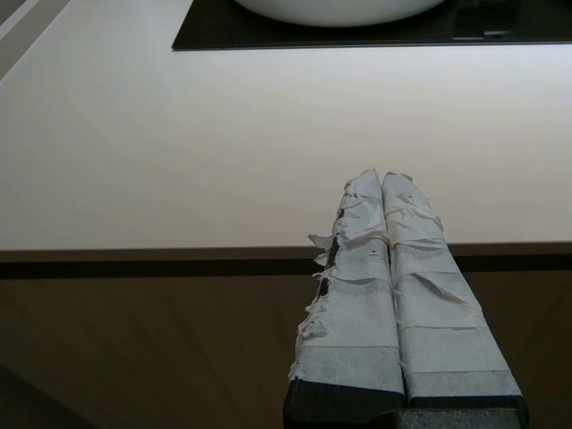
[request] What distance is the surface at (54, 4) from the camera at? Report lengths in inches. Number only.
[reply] 22.5
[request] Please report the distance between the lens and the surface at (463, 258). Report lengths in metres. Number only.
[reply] 0.310
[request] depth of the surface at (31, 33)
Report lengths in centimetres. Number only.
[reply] 52.8
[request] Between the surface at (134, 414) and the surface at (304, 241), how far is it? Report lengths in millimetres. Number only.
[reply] 380
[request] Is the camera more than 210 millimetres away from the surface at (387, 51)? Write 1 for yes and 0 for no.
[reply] 1
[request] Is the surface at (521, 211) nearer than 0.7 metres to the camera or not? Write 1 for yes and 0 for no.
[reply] 1
